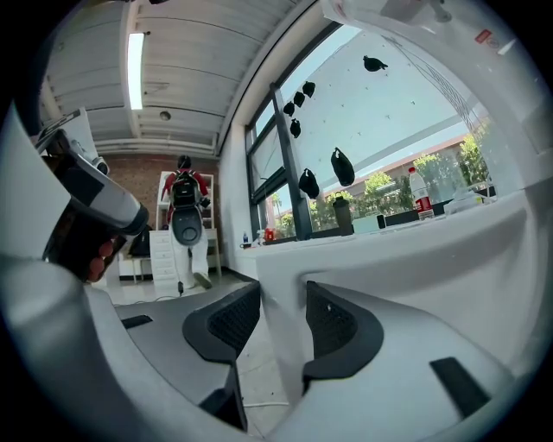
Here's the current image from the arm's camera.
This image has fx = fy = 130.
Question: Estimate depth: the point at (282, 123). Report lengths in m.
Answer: That's 1.219 m.

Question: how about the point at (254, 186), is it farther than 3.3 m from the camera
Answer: No.

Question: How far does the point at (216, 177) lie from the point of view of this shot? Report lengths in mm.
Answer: Approximately 2651 mm.

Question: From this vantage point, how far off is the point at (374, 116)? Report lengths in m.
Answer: Estimated at 0.577 m.

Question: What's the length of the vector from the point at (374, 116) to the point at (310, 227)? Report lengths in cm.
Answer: I get 91.2 cm.

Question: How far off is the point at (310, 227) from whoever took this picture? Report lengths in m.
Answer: That's 1.045 m.

